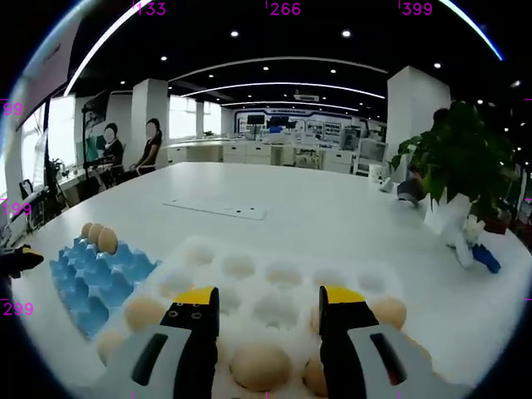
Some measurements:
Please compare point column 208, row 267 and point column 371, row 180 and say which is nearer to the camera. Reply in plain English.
That would be point column 208, row 267.
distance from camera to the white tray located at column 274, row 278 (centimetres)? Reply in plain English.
I'd estimate 17.8 cm.
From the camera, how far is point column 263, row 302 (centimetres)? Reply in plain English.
Estimated at 14.9 cm.
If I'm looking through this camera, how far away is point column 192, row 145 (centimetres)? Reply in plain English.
297.4 cm from the camera.
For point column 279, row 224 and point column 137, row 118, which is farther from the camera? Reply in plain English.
I think point column 137, row 118.
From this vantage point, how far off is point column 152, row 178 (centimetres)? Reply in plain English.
About 68.1 cm from the camera.
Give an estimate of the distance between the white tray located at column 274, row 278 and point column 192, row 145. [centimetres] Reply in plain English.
Approximately 338.4 cm.
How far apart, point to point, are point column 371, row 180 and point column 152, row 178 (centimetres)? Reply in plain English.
~105.3 cm
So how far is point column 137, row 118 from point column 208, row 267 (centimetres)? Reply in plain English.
Estimated: 478.9 cm.
